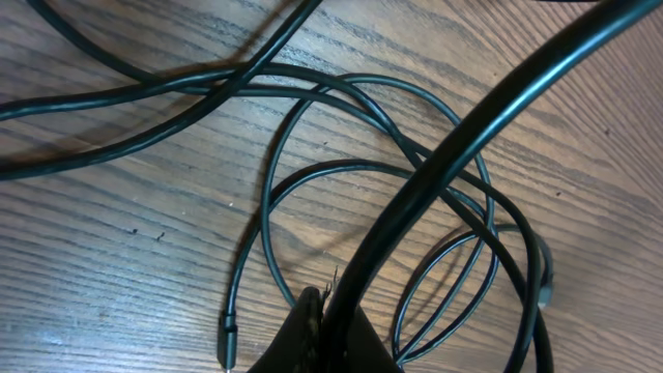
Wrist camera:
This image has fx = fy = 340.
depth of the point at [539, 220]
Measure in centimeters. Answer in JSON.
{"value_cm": 23.7}

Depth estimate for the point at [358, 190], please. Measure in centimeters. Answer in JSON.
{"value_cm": 17.1}

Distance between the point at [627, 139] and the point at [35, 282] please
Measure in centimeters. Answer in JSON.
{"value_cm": 36.1}

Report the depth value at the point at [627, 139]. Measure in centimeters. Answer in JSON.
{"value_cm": 24.7}

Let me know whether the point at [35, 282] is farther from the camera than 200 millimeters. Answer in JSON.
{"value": false}

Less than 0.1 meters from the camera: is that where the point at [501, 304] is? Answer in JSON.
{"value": false}

